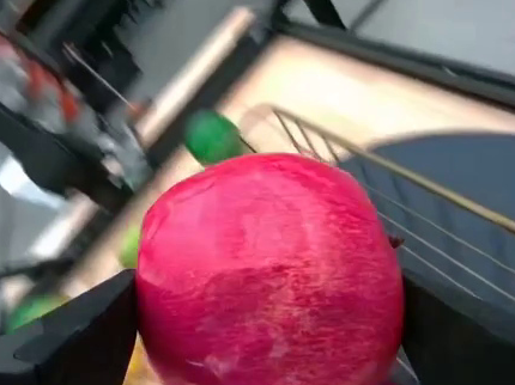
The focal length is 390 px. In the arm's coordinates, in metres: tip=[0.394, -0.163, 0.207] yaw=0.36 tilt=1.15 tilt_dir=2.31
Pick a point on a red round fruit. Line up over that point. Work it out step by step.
Red round fruit: pixel (270, 281)
Where the gripper would land: (262, 283)
Gap right in the picture: about 0.014 m
Gap up in the picture: about -0.012 m
Picture right, in the arm's axes = (cos(yaw), sin(yaw)) = (cos(0.36), sin(0.36)) = (0.936, 0.352)
Picture up, in the arm's axes = (-sin(yaw), cos(yaw)) = (-0.352, 0.936)
Move = gap right * picture right + gap up * picture up = 0.014 * (0.936, 0.352) + (-0.012) * (-0.352, 0.936) = (0.017, -0.006) m
Goal = tip + move = (0.394, -0.163) + (0.017, -0.006) = (0.411, -0.169) m
Distance to move = sqrt(0.017^2 + (-0.006)^2) = 0.018 m
Lined up before the move (within 0.02 m)? 0.018 < 0.02, so yes
